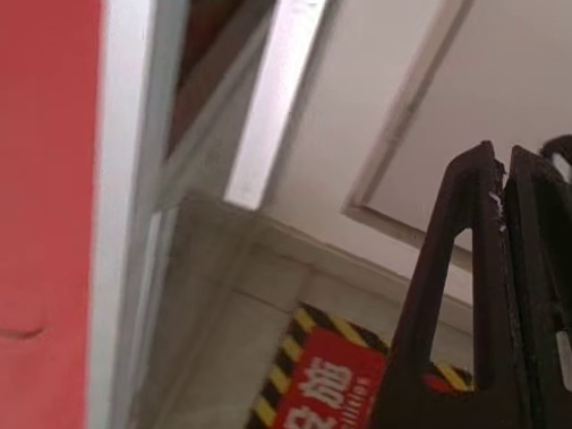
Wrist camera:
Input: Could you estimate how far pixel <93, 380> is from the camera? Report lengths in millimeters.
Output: 602mm from the camera.
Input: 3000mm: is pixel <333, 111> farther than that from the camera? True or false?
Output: false
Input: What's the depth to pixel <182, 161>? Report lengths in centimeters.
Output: About 51.3cm.
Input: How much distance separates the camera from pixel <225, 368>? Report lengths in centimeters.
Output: Close to 146.9cm.
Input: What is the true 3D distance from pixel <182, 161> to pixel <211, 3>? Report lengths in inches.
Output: roughly 4.7in
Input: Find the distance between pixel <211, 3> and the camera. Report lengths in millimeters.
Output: The depth is 545mm.
